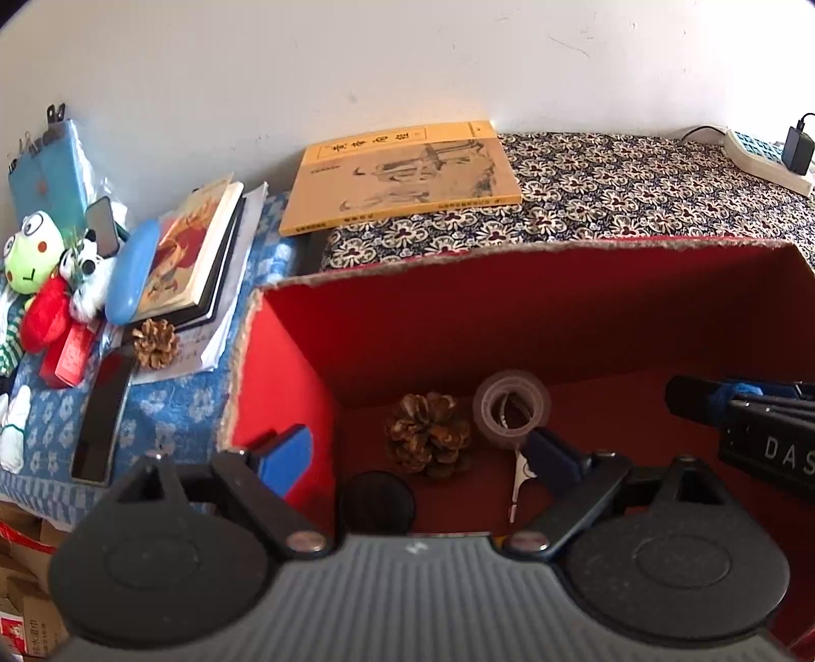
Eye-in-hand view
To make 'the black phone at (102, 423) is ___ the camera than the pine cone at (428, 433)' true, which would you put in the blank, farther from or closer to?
farther from
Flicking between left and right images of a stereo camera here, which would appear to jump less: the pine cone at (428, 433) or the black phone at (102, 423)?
the black phone
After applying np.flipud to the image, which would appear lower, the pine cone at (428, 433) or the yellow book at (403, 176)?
the yellow book
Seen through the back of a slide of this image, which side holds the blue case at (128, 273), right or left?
right
